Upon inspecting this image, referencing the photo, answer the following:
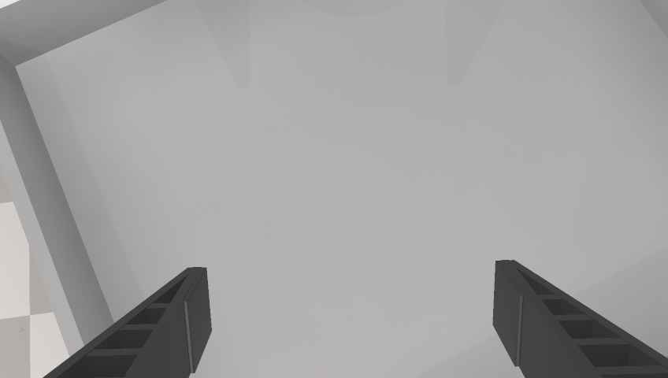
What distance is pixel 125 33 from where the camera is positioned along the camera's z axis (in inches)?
9.65

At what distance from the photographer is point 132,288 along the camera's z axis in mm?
220

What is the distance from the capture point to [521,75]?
0.237 metres

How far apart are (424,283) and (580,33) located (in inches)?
4.58

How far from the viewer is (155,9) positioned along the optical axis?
247 millimetres

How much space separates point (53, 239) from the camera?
7.80 inches

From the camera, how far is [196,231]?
0.737 ft

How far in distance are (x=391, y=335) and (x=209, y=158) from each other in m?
0.093

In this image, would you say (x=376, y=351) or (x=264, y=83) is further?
(x=264, y=83)

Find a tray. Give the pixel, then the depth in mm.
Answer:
(340, 170), 229 mm

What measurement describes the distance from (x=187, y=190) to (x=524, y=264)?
0.410 feet

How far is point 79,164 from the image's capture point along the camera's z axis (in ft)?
0.761

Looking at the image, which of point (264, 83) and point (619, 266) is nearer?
point (619, 266)

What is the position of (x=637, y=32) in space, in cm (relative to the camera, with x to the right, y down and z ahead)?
(11.9, -6.1, 24.1)

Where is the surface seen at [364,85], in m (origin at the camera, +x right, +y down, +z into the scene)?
(0.012, -0.040, 0.237)

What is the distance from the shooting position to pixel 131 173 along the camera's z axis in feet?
0.757

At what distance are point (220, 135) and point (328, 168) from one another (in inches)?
1.70
